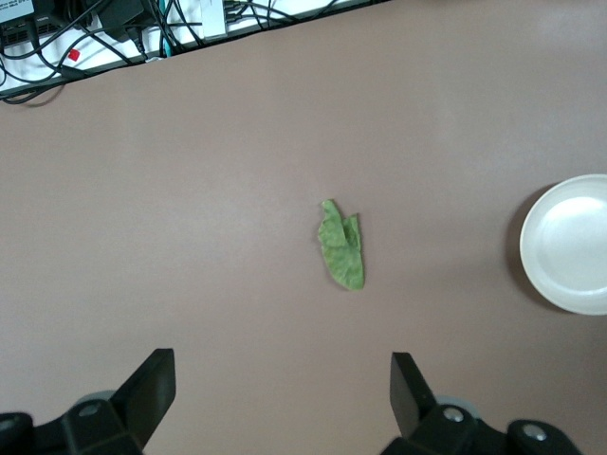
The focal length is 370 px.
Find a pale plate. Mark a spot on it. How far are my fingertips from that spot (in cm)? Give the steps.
Where the fingertips would meet: pixel (283, 370), depth: about 16.4 cm
Pale plate: pixel (563, 236), depth: about 53.3 cm
Forward = object depth - fingertip depth = 53.3 - 16.4 = 36.9 cm
Right of the fingertips: about 38.7 cm
Down from the fingertips: about -5.5 cm
Total distance = sqrt(forward^2 + right^2 + down^2) = sqrt(36.9^2 + 38.7^2 + (-5.5)^2) = 53.8 cm
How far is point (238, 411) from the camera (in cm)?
61.3
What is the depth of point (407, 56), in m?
0.565
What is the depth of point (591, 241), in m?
0.529
